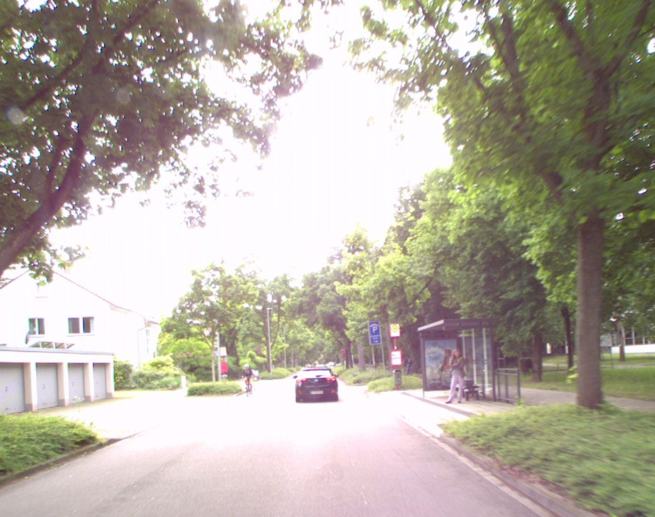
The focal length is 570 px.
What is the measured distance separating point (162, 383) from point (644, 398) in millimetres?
34625

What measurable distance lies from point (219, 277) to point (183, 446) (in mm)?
24767

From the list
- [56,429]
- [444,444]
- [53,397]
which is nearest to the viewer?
[444,444]

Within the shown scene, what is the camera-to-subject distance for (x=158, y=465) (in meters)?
8.87

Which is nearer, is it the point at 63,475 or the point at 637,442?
the point at 637,442

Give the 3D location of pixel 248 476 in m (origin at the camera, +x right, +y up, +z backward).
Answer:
(-1.07, -2.93, -7.43)

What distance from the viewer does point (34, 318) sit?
42206mm

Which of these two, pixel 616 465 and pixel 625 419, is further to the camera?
pixel 625 419

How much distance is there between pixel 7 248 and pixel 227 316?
2124 centimetres

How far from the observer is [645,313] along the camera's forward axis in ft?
60.3

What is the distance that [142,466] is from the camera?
29.6ft

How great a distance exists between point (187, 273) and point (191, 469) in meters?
26.9

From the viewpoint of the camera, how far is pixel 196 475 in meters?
7.86

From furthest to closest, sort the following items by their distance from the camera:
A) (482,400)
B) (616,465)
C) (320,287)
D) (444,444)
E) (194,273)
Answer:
(320,287), (194,273), (482,400), (444,444), (616,465)

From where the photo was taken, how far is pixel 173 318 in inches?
1334

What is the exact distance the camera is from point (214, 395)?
31.9m

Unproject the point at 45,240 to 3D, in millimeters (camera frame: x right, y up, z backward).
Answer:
(-5886, 307, -12565)

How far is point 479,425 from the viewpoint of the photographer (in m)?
8.89

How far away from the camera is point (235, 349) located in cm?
7305

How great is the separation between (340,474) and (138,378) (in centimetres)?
3728

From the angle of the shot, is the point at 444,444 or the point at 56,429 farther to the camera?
the point at 56,429

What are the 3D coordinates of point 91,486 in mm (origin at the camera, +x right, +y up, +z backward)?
(-3181, -3042, -7473)

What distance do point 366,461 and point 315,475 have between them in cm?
119
